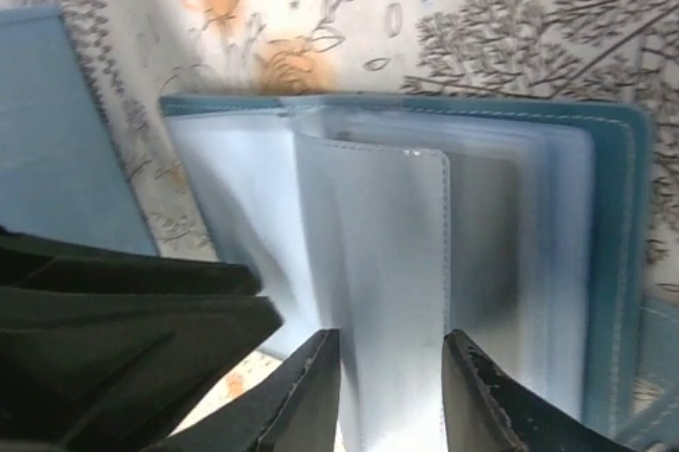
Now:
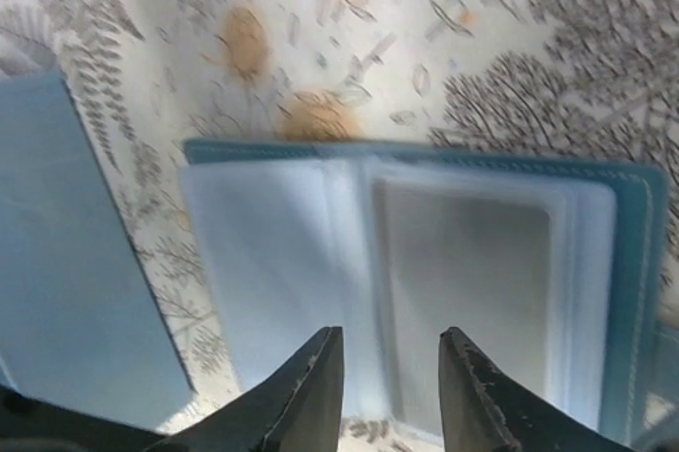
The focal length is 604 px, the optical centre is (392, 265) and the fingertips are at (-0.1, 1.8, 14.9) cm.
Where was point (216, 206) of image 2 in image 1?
[194, 167]
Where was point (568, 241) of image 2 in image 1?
[545, 204]
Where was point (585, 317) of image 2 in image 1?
[562, 289]
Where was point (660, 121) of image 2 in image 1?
[655, 62]
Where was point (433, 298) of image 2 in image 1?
[405, 275]
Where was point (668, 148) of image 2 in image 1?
[665, 94]
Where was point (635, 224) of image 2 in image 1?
[615, 176]
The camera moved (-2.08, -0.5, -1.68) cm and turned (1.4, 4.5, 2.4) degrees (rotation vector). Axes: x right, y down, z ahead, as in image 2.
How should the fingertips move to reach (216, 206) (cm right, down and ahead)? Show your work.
Match in image 1: (194, 167)
Lens distortion: small
With the camera's turn undone = (194, 167) rotated by (-1.4, -4.5, -2.4) degrees = (137, 189)
Parallax in x = 137 - 216 = -79 px
Pixels from centre = 137 - 392 = -255 px
Depth = (focal length * move right - pixels from centre * move ahead) / parallax = (604 * (-2.08) - (-255) * (-1.68)) / (-79) = (-1256.32 - 428.4) / (-79) = -1684.72 / (-79) = 21.3 cm
Right of the camera = (x - centre x) * depth / focal length = (216 - 392) * 21.3 / 604 = -6.2 cm
Down from the camera = (y - centre y) * depth / focal length = (206 - 265) * 21.3 / 604 = -2.1 cm
Offset = (right, down, depth) - fingertips = (-6.2, -2.1, 21.3) - (-0.1, 1.8, 14.9) = (-6.1, -3.9, 6.4) cm
If I closed now, would that point be between the fingertips? no
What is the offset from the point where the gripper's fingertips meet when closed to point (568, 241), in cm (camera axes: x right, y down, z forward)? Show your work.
Match in image 1: (545, 204)
Lens distortion: small
With the camera's turn undone = (545, 204) rotated by (-1.4, -4.5, -2.4) degrees = (493, 215)
Parallax in x = 493 - 568 = -75 px
Pixels from centre = 493 - 392 = 101 px
Depth = (focal length * move right - pixels from centre * move ahead) / parallax = (604 * (-2.08) - 101 * (-1.68)) / (-75) = (-1256.32 - (-169.68)) / (-75) = -1086.64 / (-75) = 14.5 cm
Right of the camera = (x - centre x) * depth / focal length = (568 - 392) * 14.5 / 604 = 4.2 cm
Down from the camera = (y - centre y) * depth / focal length = (241 - 265) * 14.5 / 604 = -0.6 cm
Offset = (right, down, depth) - fingertips = (4.2, -0.6, 14.5) - (-0.1, 1.8, 14.9) = (4.3, -2.4, -0.4) cm
If I closed now, would that point be between the fingertips? no
